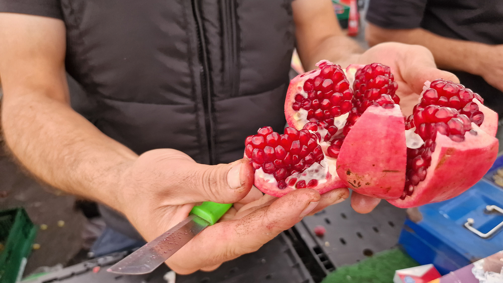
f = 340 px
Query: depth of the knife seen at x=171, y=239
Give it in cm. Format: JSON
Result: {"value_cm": 24.5}
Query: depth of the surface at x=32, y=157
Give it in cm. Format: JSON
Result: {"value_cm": 36.2}
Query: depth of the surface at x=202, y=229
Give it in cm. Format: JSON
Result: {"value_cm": 27.9}
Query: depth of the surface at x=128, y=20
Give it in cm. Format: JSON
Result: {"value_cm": 34.6}
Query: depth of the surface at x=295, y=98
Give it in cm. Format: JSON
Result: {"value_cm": 35.4}
